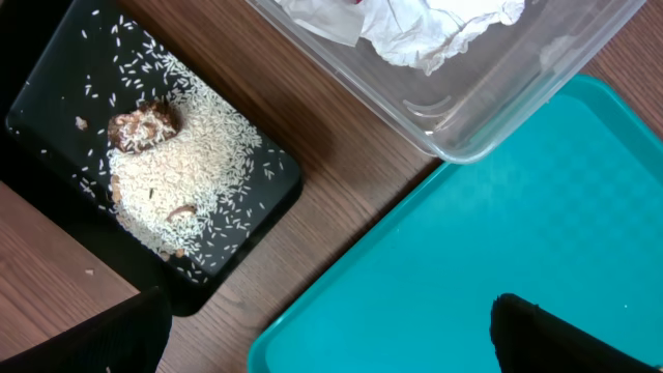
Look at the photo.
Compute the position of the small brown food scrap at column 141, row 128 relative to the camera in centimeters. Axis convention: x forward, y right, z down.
(28.4, -16.2, -5.0)
